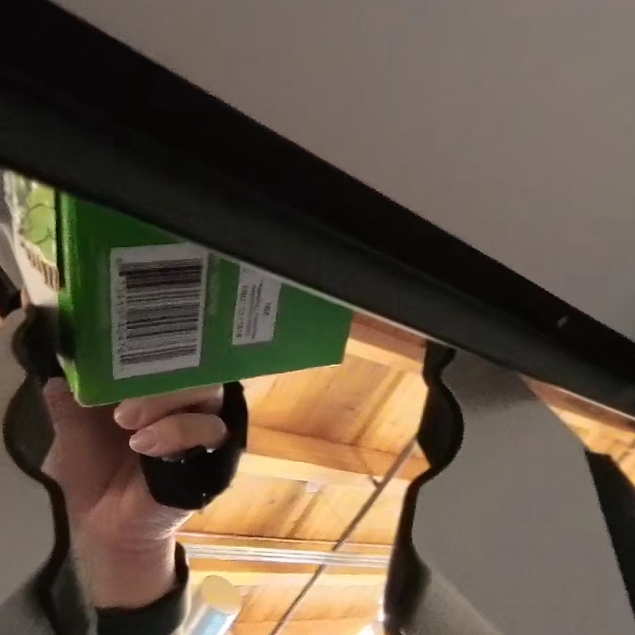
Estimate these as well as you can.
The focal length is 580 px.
Of the black shelf beam seen at (75, 76) and point (442, 154), nearest the camera position is the black shelf beam seen at (75, 76).
The straight-line distance between the green box seen at (209, 314) and the black shelf beam seen at (75, 76) is 6.0 cm.
Straight-line distance, point (200, 534) to point (342, 66): 387.6 cm.
